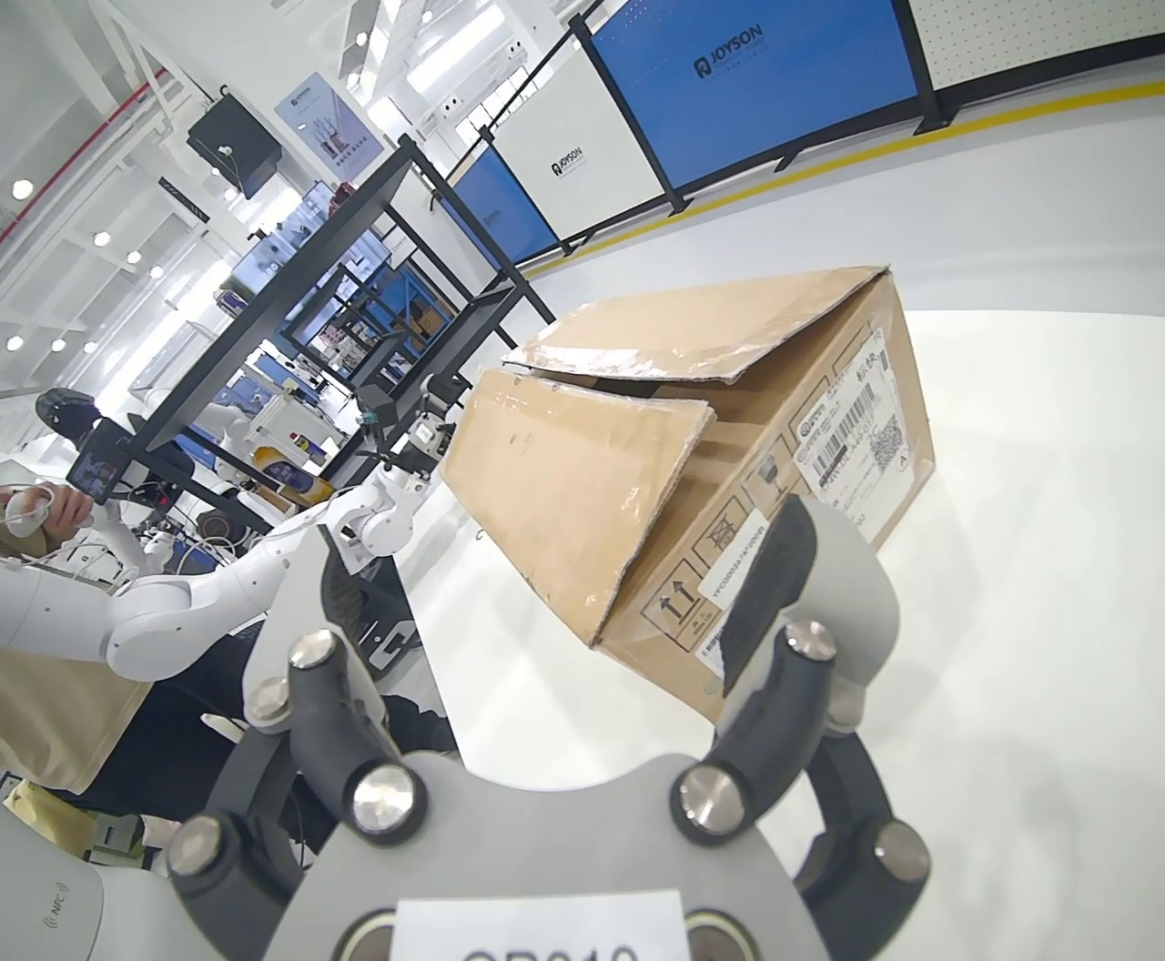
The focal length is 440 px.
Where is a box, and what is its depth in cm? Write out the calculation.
Pixel: (633, 451)
Edges: (546, 602), (862, 267)
Size in pixels = √((862 − 546)² + (602 − 267)²) = 461 px
Actual size ≈ 24.3 cm
Distance = focal length × actual size / size in pixels = 440 × 24.3 / 461 = 23.2 cm
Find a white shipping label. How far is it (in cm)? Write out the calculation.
Pixel: (722, 585)
Edges: (711, 601), (762, 515)
Size in pixels = √((762 − 711)² + (601 − 515)²) = 100 px
Actual size ≈ 5.2 cm
Distance = focal length × actual size / size in pixels = 440 × 5.2 / 100 = 22.9 cm
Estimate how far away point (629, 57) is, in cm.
218.2
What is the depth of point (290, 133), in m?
3.216
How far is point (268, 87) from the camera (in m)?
3.074
